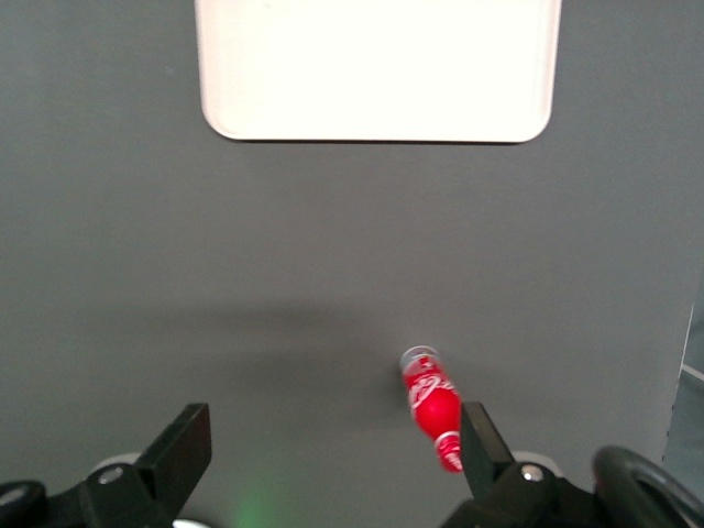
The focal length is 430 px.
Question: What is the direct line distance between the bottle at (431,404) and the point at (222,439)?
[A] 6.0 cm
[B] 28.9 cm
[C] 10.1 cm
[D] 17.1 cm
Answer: B

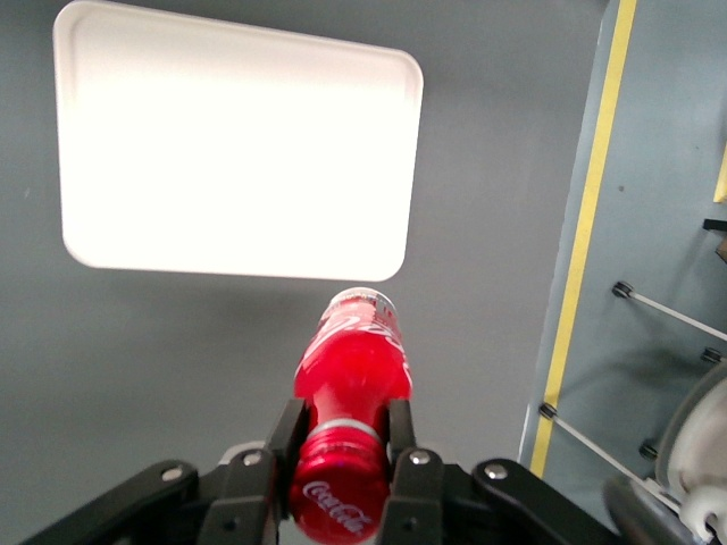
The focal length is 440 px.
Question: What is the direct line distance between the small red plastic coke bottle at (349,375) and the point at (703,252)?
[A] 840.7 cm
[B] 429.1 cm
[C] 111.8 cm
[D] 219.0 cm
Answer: D

